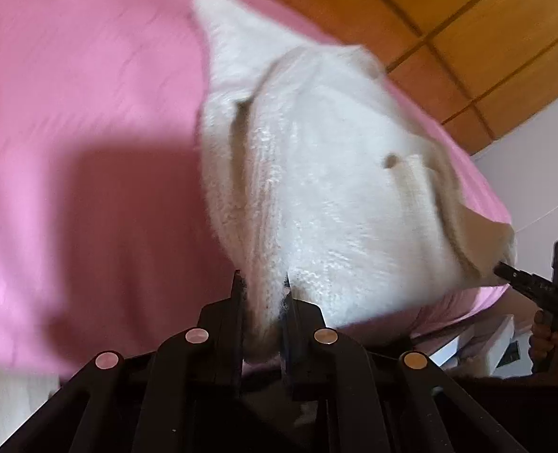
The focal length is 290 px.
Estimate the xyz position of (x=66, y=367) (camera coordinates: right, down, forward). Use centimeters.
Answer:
(-8.2, 5.8, 8.2)

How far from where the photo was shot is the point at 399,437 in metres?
0.06

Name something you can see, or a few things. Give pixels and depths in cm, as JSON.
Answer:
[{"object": "white knitted garment", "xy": [323, 158], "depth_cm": 20.7}, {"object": "pink bed sheet", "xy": [24, 106], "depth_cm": 10.0}]

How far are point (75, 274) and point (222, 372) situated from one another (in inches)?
3.09

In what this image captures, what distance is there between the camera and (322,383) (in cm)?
6.8

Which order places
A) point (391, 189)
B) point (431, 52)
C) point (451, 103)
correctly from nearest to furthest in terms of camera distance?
point (391, 189) → point (431, 52) → point (451, 103)

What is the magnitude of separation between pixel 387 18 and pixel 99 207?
690 mm

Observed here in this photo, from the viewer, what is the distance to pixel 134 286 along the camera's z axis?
0.12 metres

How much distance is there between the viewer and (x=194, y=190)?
15.5 cm

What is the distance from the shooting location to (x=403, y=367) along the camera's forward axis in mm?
67

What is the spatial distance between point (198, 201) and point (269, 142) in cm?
5.0

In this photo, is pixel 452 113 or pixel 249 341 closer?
pixel 249 341

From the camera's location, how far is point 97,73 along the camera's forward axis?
136 millimetres

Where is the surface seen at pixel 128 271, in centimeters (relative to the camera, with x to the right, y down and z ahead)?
(-6.6, 2.1, 11.6)

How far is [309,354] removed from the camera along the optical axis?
7.8cm

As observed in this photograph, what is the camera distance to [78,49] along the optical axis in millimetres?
131

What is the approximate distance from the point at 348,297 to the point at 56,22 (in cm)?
27.4

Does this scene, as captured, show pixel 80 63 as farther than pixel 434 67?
No
